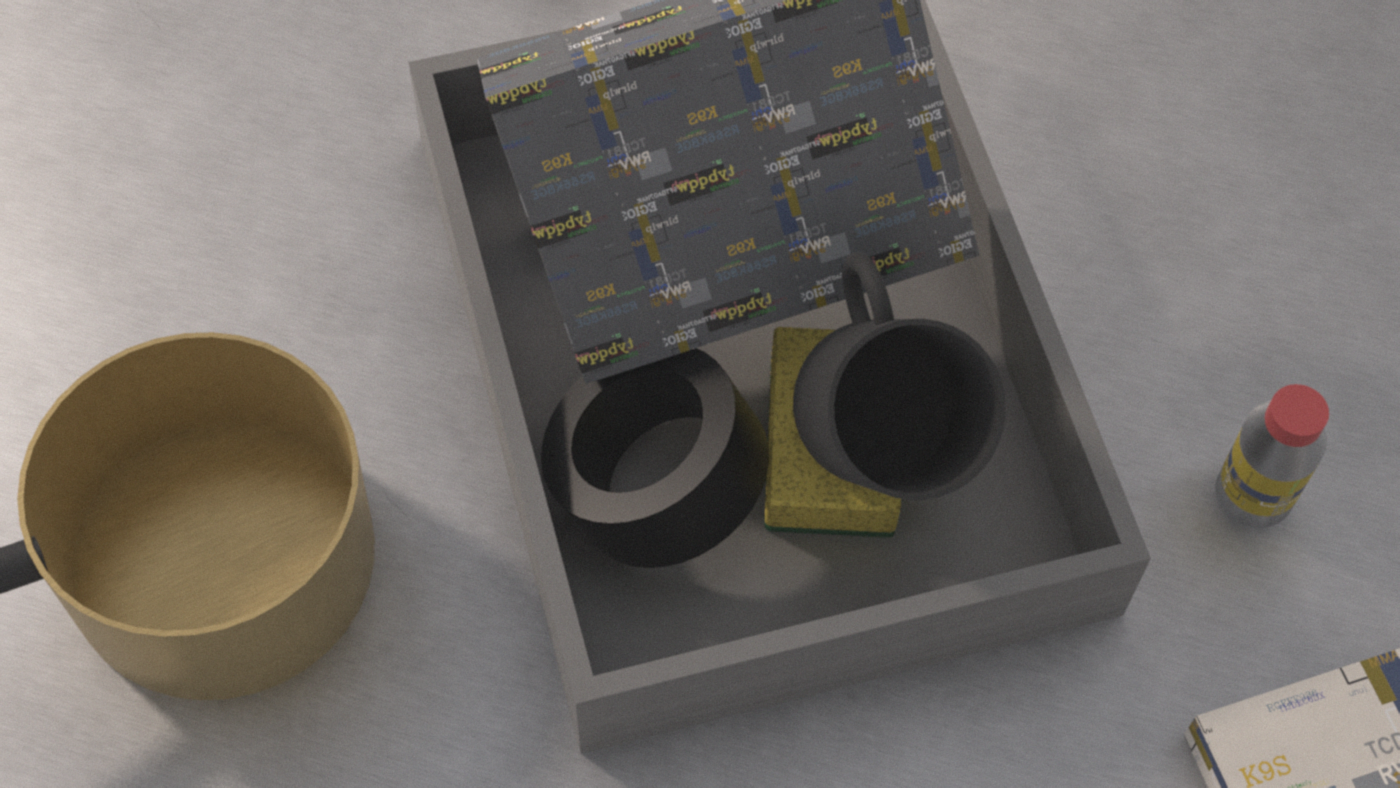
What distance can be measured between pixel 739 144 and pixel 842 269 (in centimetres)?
8.4

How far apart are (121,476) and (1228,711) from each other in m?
0.60

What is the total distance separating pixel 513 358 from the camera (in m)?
1.24

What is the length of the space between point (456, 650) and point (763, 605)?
0.17 metres

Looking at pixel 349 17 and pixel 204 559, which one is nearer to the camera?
pixel 204 559

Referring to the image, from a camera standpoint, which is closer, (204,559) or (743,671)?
(743,671)

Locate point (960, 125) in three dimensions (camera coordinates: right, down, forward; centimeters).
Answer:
(14.7, -15.1, 123.7)

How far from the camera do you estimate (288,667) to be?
3.741ft

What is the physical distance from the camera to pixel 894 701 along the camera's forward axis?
1.15 metres

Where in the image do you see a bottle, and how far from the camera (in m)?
(1274, 457), 1.141 m

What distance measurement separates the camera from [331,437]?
117.9 cm

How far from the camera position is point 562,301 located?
1.13 metres

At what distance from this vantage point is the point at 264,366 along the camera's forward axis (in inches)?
45.57

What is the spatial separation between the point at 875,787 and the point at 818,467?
17.1 cm

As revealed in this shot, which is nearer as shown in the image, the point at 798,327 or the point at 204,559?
the point at 204,559

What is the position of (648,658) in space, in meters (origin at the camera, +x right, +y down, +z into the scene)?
(-0.027, 0.140, 1.159)

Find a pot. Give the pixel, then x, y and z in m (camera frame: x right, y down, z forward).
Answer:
(198, 515), at (-0.273, 0.066, 1.193)

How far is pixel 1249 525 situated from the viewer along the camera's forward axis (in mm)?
1203

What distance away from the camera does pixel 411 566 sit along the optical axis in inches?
46.64
